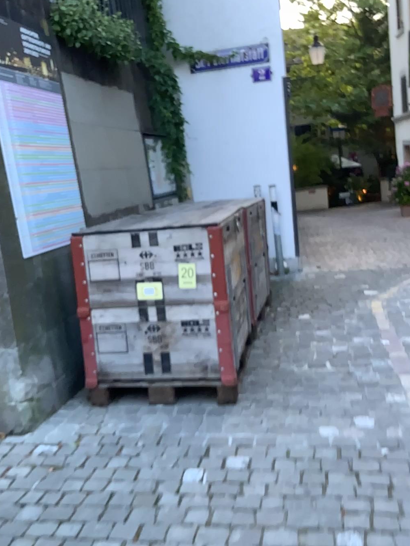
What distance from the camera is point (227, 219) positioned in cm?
353

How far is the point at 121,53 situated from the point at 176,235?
222 cm

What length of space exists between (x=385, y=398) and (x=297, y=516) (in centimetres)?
121

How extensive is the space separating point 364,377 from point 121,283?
4.78 ft

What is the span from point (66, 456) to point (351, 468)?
1241 mm

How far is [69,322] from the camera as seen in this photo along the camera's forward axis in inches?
142

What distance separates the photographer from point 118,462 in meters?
2.82

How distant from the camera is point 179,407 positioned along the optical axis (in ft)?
11.3

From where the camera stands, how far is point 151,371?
11.3 ft

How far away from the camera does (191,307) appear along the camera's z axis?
11.0 ft

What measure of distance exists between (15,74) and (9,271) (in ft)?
3.68

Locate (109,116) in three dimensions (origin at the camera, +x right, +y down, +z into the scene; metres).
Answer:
(-0.72, -1.18, 4.85)

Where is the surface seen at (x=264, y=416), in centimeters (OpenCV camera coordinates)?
(29, 71, 323)

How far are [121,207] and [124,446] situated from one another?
2.30 meters

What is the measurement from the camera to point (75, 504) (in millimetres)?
2487

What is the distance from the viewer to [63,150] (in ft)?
12.9

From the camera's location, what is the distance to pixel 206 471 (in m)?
2.69

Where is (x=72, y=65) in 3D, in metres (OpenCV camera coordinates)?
(-0.94, -1.48, 4.53)
